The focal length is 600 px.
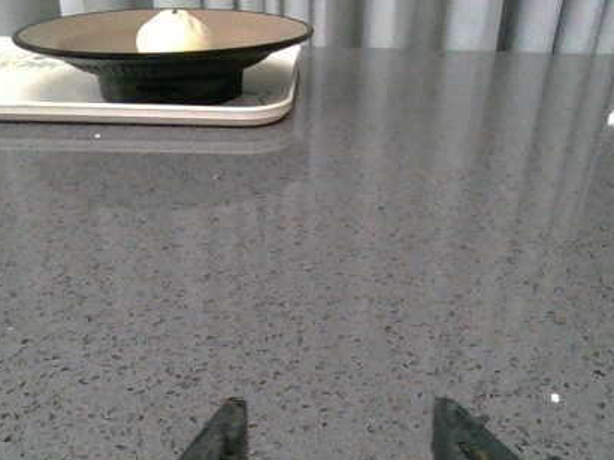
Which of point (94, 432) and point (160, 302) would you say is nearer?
point (94, 432)

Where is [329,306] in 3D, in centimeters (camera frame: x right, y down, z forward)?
(0.8, 2.8, 21.8)

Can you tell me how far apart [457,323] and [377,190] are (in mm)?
123

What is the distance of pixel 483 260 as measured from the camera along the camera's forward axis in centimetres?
25.3

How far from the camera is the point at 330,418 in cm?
16.6

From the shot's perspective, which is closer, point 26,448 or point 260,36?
point 26,448

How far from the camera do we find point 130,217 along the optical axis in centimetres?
28.5

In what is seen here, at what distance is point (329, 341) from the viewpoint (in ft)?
0.65

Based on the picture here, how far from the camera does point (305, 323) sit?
0.685 ft

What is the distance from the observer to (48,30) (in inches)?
18.28

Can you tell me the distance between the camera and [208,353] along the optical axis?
0.19 m

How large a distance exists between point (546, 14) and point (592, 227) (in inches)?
19.19

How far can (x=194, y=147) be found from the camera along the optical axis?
0.38m

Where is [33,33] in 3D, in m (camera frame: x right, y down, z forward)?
(-0.206, -0.147, 0.450)

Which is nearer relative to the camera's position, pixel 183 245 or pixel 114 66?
pixel 183 245

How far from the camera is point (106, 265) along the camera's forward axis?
0.796ft

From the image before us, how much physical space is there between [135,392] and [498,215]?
0.641 feet

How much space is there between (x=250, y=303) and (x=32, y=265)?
9.7 centimetres

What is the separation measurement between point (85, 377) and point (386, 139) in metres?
0.27

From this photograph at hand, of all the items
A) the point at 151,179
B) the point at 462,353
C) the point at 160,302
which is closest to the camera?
the point at 462,353

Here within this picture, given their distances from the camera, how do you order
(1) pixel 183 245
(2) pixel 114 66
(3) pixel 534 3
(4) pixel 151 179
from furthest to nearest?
(3) pixel 534 3
(2) pixel 114 66
(4) pixel 151 179
(1) pixel 183 245

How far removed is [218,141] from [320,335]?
21.7cm

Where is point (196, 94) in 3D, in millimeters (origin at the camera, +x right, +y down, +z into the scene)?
(-80, -97, 434)
